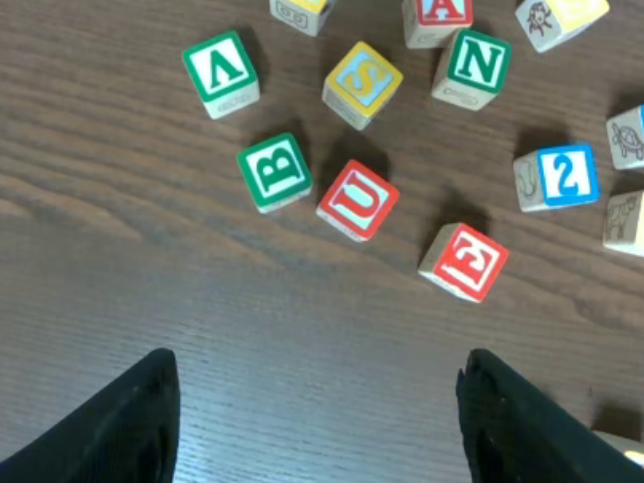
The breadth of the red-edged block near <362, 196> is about 3cm.
